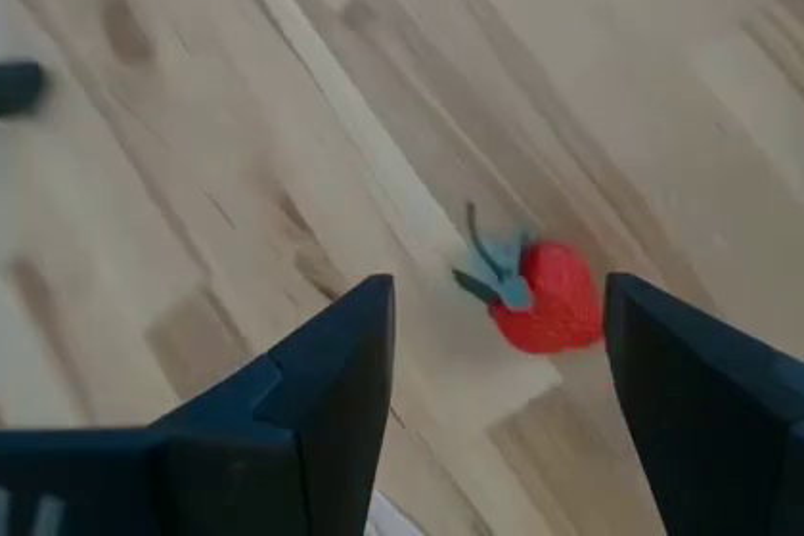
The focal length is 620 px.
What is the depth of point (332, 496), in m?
0.07
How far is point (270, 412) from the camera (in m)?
0.06
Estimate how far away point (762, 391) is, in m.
0.06
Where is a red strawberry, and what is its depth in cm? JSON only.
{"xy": [540, 295], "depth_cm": 17.5}
